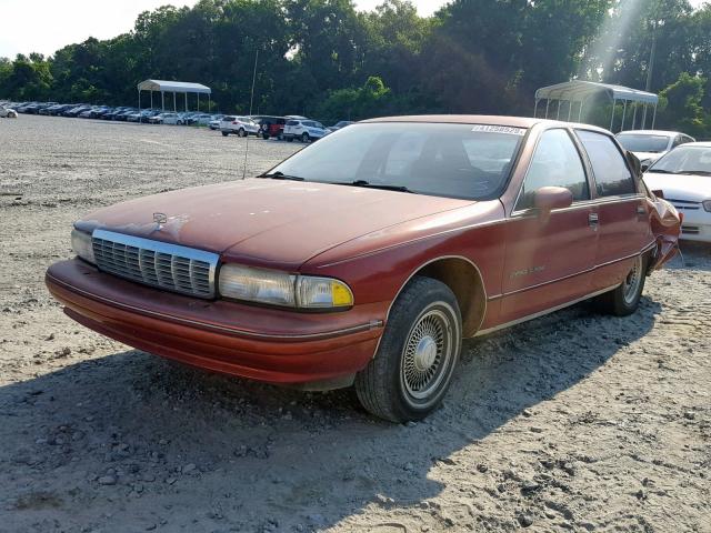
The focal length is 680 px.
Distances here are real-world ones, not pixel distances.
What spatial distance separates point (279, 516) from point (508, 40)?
5589 centimetres

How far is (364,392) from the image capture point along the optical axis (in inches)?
135

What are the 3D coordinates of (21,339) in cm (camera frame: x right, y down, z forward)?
(-223, 49, 454)

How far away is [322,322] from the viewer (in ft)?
9.87

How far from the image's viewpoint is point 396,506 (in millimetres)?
2877

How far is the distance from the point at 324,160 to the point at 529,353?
2.00 metres

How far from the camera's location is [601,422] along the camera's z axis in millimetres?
3799

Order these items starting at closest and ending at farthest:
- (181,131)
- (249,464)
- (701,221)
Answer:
(249,464)
(701,221)
(181,131)

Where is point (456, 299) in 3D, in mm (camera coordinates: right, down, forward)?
(561, 183, 3787)

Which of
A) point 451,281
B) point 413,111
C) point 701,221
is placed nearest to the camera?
point 451,281

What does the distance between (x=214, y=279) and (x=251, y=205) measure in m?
0.73

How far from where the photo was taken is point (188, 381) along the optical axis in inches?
156

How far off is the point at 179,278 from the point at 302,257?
0.65m

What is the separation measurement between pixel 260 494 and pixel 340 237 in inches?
47.6

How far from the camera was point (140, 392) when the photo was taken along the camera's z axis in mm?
3795

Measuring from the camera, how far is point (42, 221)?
870cm

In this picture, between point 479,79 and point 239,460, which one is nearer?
point 239,460

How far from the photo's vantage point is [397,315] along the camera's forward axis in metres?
3.34

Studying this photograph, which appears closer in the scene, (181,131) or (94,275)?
(94,275)

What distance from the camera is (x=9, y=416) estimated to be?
11.3 feet

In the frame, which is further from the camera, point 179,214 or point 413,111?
point 413,111

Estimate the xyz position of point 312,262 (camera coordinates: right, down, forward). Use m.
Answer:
(-0.19, -0.02, 3.01)

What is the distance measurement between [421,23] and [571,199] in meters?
79.6
